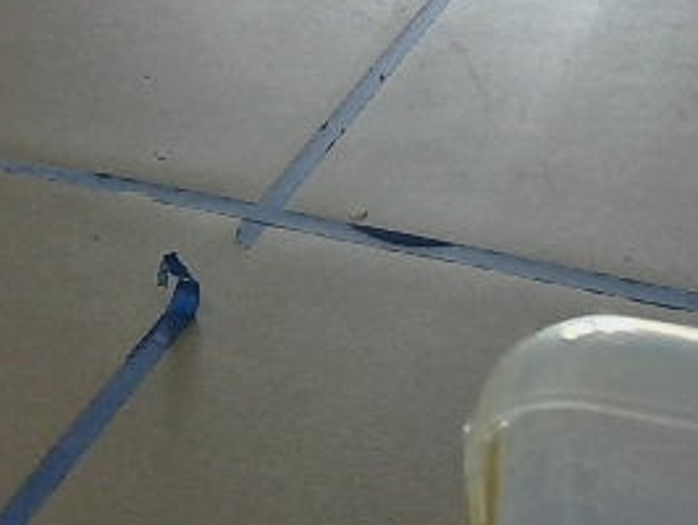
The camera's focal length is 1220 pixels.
the depth at the spot at pixel (48, 30)?
23.9 in.
Which object has the greater depth, the spot at pixel (394, 150) or the spot at pixel (179, 405)?
The spot at pixel (394, 150).
Please tell me whether the spot at pixel (253, 507) or the spot at pixel (646, 279) is farther from the camera.
The spot at pixel (646, 279).
What's the camera's distance to the spot at pixel (43, 347)?
16.4 in.
